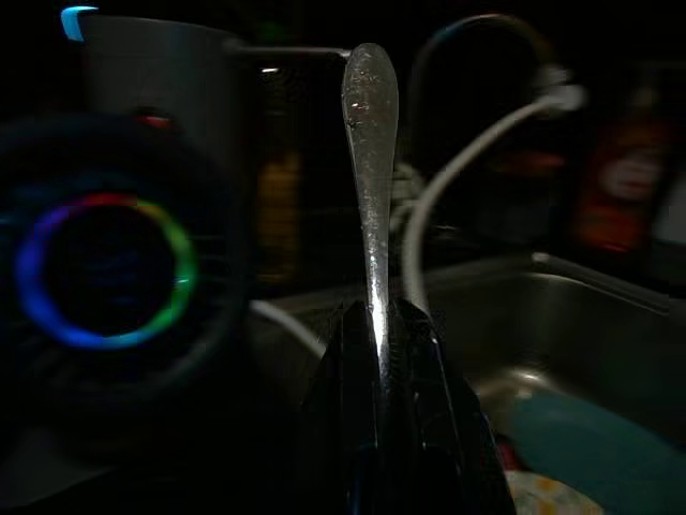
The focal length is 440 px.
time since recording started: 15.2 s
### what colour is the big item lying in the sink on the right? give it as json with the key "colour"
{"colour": "teal"}

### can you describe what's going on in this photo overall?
it's a very dark view of a kitchen sink area, with the dark gripper at the bottom and a metal utensil handle standing upright in the middle. on the left there's a round dark device with a glowing rainbow ring, and a pale hose curves behind the handle. a metal sink on the right has a teal item in it.

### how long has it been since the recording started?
15.2 s

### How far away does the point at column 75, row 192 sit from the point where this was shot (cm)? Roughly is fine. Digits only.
21

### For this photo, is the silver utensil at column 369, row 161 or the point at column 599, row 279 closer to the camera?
silver utensil at column 369, row 161

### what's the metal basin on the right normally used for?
washing dishes

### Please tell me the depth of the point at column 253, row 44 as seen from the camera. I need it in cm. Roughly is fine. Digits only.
39

